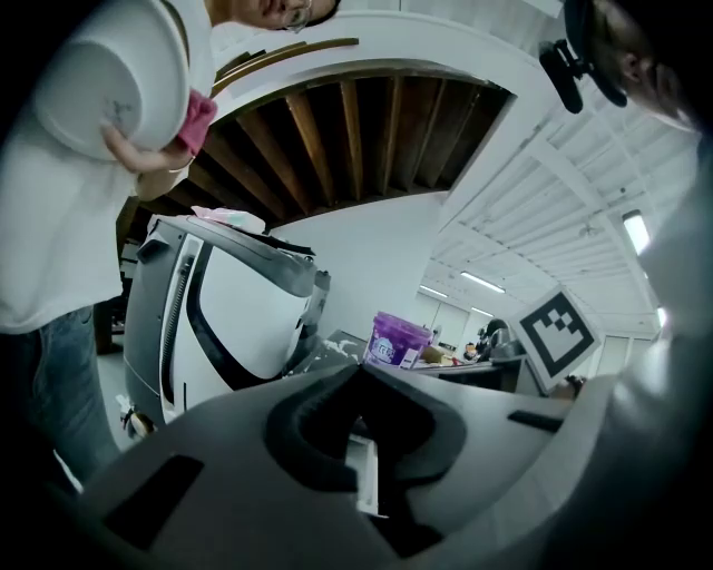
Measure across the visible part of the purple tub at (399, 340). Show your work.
Real size ≈ 13.2 cm
Edges: (371, 335), (422, 349)
Size in the image = √((422 - 371)² + (349 - 335)²) = 53 px
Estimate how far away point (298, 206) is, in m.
1.532
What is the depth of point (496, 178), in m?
1.078
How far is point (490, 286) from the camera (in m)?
3.474
